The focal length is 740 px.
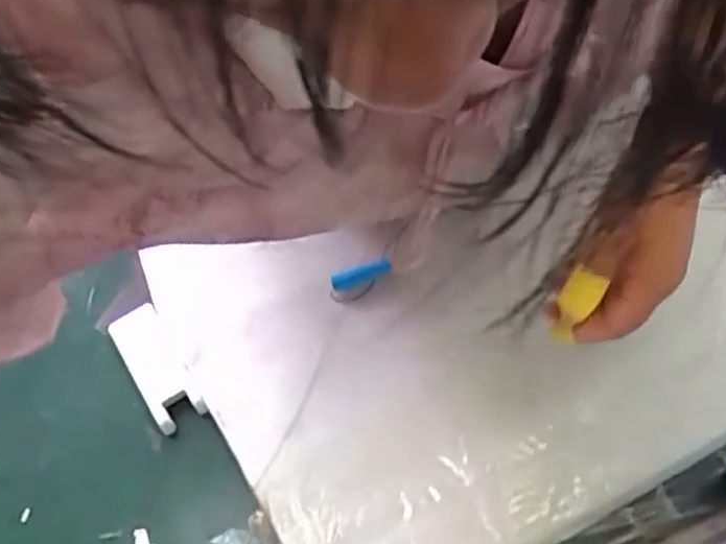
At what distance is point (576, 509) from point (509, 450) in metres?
0.060

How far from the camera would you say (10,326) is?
36.6cm

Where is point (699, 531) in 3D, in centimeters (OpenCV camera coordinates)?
(23.4, 18.1, 51.1)

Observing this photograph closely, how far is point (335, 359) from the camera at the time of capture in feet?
1.875

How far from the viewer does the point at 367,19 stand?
0.417 metres

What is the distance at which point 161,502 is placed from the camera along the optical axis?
54.5 centimetres

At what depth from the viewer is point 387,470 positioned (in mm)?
540

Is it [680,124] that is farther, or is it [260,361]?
[260,361]

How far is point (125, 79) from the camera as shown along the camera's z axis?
26.6 cm

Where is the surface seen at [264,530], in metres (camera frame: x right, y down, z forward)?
(-0.069, 0.182, 0.517)

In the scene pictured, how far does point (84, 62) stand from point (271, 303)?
0.344 metres

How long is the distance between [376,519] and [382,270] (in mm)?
189

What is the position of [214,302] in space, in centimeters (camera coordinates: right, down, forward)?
(-11.9, 2.4, 59.0)

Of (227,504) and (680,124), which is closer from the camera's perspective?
(680,124)

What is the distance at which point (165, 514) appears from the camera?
540mm

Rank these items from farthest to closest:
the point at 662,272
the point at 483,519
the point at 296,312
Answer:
1. the point at 296,312
2. the point at 483,519
3. the point at 662,272

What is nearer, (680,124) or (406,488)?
(680,124)

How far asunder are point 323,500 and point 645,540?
226mm

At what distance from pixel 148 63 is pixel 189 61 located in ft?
0.053

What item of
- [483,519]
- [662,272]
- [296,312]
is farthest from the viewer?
[296,312]

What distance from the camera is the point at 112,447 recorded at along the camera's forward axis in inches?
22.26

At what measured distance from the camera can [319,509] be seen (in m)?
0.525

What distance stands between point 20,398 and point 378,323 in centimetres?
29.0
